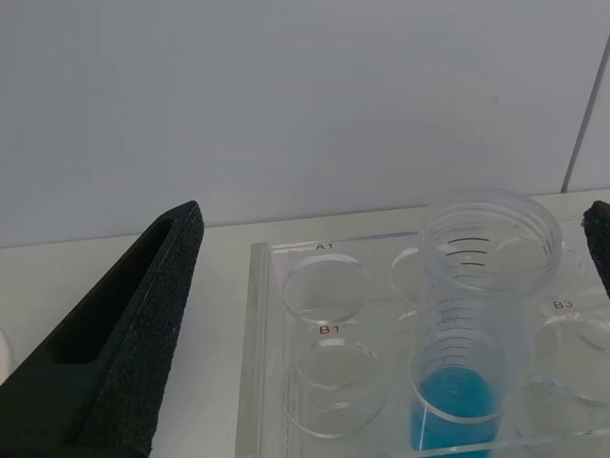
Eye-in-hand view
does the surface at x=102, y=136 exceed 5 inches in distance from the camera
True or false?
True.

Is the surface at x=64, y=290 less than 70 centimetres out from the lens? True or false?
True.

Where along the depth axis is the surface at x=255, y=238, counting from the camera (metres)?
About 0.294 metres.

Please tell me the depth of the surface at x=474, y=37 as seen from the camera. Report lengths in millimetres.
About 223 millimetres.

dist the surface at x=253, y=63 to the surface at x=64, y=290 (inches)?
About 6.5 inches.

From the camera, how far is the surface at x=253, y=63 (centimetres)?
About 23.2 centimetres.

